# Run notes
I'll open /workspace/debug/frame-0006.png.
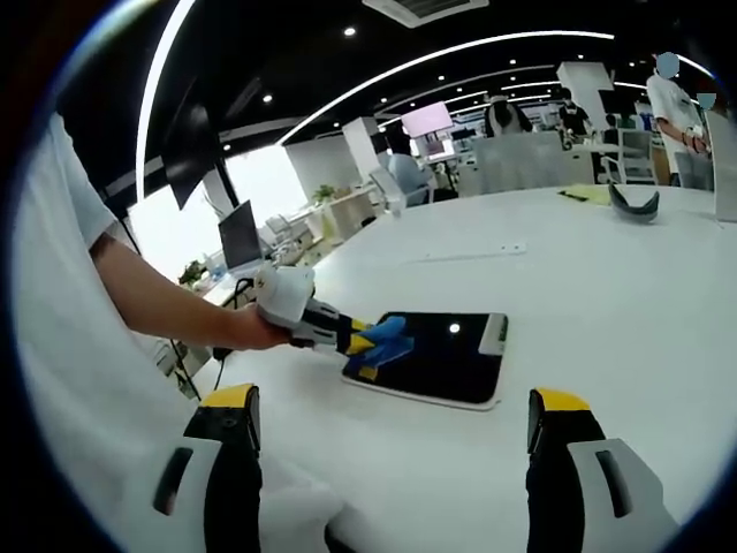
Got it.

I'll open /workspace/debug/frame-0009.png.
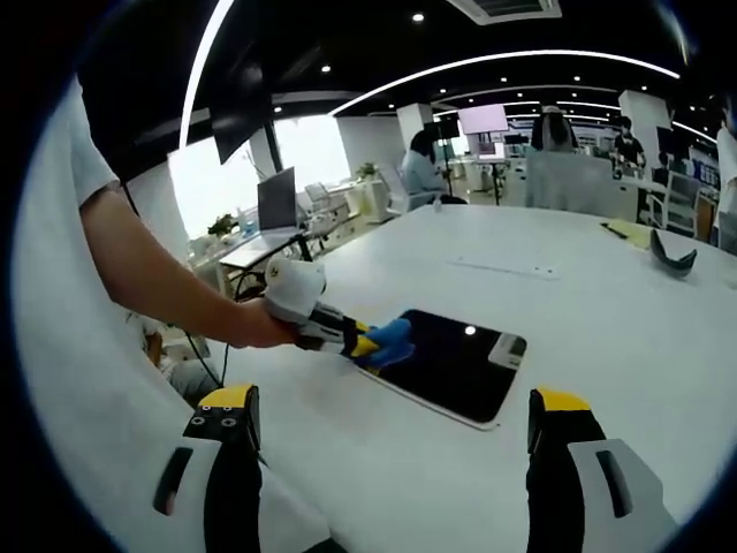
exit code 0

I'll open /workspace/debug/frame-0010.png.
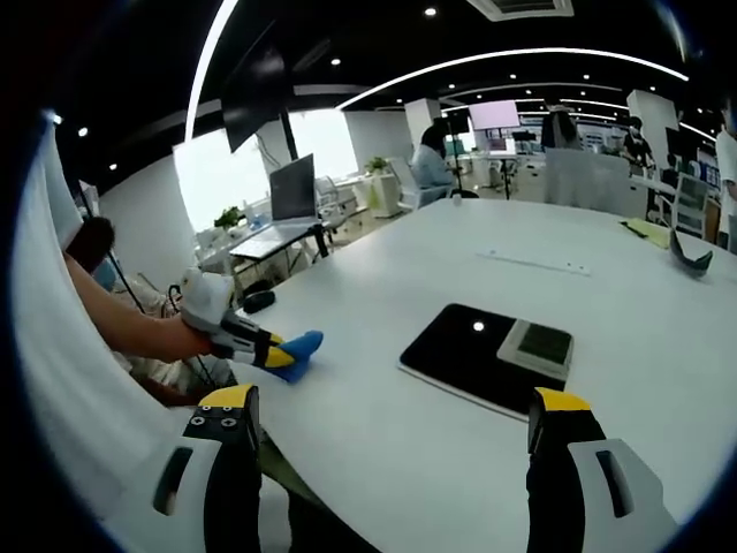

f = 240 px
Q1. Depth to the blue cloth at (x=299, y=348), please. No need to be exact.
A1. Maybe 345 mm.

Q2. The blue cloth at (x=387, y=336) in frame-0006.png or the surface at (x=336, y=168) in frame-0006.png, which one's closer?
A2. That would be the blue cloth at (x=387, y=336) in frame-0006.png.

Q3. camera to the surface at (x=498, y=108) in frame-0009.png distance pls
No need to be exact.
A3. Estimated at 2144 mm.

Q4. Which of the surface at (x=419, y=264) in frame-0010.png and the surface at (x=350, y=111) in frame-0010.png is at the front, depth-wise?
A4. Should be the surface at (x=419, y=264) in frame-0010.png.

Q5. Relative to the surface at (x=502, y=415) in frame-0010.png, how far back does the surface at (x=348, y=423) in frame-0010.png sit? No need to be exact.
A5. Just about 40 mm.

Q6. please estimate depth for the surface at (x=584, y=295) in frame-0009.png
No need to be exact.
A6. It's 357 mm away.

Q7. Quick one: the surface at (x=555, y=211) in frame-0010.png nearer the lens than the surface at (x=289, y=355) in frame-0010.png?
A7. No.

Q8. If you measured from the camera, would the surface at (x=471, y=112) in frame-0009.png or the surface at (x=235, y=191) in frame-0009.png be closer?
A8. Pretty sure it's the surface at (x=471, y=112) in frame-0009.png.

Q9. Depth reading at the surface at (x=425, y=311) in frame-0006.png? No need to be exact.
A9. About 426 mm from the camera.

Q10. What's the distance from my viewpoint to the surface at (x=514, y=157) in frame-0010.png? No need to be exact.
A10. 2438 mm, roughly.

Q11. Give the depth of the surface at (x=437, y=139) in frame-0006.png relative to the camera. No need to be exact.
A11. The depth is 2642 mm.

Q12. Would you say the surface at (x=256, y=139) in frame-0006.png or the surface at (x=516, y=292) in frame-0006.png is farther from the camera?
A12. Farther: the surface at (x=256, y=139) in frame-0006.png

